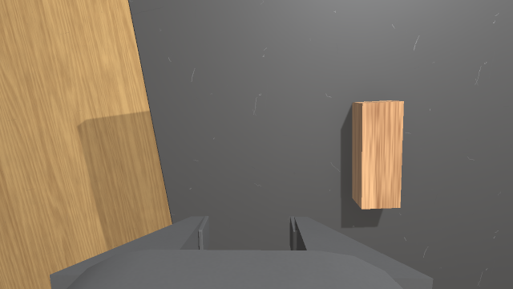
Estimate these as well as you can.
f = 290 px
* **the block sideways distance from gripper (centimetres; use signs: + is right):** 15
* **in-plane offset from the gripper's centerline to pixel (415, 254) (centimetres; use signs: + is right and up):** (23, -17)
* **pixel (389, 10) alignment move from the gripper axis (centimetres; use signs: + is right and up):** (17, 18)
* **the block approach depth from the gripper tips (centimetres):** 23
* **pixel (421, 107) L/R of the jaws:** right
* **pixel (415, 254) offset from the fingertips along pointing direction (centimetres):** 27
